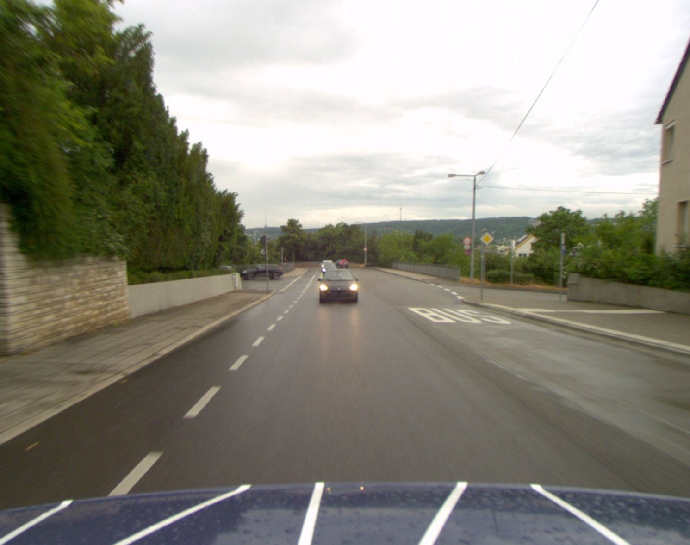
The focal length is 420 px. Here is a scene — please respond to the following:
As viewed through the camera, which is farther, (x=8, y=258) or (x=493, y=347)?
(x=493, y=347)

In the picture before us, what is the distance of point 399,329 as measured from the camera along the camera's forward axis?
11037 mm

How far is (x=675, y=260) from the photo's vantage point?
13.9 m

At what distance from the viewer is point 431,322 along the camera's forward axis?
1262 cm

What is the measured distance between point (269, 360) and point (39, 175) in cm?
498

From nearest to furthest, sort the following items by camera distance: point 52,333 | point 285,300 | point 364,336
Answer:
point 52,333 → point 364,336 → point 285,300

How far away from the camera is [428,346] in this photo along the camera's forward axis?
8715 millimetres

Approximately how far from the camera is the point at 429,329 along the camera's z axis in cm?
1108

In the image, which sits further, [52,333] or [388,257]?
[388,257]

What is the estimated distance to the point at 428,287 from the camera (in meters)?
30.1

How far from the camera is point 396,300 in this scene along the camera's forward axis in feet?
65.0

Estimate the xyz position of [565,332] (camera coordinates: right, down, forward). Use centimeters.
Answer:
(542, 149, 1080)

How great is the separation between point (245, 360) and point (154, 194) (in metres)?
7.69

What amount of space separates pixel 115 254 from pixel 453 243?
202 ft

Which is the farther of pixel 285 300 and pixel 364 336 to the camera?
pixel 285 300

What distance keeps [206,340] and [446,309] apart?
32.9 feet

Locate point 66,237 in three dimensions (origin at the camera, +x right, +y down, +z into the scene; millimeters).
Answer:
(-5437, -674, 7879)

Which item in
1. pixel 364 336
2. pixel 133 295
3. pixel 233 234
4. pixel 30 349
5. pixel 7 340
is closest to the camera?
pixel 7 340

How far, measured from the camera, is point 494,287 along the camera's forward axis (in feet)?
106

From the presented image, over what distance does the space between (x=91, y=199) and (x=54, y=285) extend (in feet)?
8.79

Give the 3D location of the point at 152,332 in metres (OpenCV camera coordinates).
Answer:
(-4.72, 1.46, 9.97)

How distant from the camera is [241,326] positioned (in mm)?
11678

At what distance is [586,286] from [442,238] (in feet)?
162
